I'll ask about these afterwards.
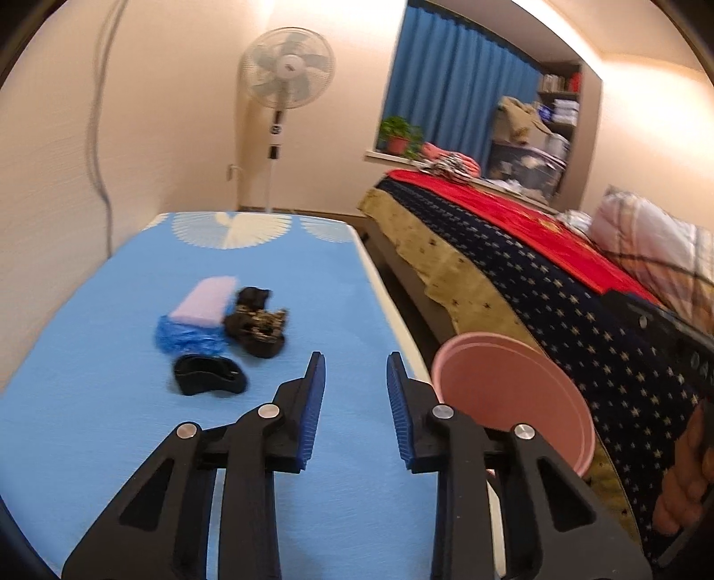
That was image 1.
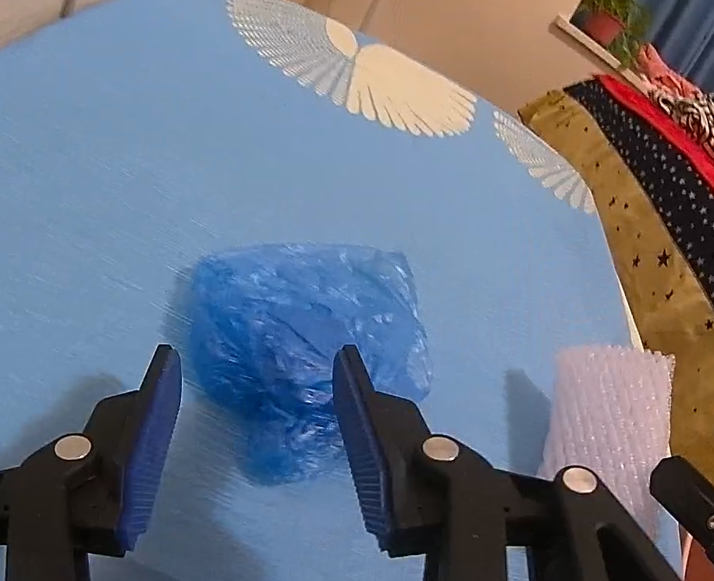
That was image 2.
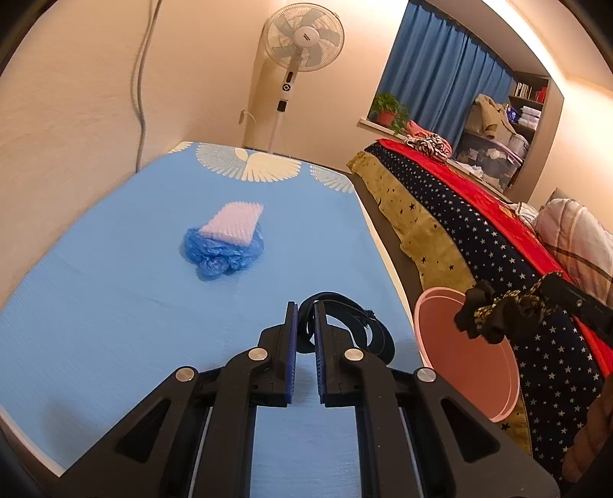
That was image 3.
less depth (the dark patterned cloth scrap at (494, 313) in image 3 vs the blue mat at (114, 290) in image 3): The dark patterned cloth scrap
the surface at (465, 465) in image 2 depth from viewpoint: 8.2 centimeters
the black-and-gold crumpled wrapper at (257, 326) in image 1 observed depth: 24.7 centimeters
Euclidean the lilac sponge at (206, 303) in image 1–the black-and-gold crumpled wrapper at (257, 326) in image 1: 7.6 centimeters
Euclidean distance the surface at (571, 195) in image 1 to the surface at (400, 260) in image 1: 228.7 centimeters
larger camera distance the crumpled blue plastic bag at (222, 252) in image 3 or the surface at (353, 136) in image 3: The surface at (353, 136) in image 3
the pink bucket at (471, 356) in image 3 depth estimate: 34.1 centimeters
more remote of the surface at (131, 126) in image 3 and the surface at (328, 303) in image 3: The surface at (131, 126) in image 3
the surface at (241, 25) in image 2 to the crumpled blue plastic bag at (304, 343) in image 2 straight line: 32.6 centimeters
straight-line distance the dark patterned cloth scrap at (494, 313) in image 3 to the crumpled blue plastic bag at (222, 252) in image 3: 26.2 centimeters
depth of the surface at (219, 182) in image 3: 41.1 centimeters
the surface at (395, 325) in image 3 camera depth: 23.5 centimeters
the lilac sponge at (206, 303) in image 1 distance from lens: 26.8 centimeters
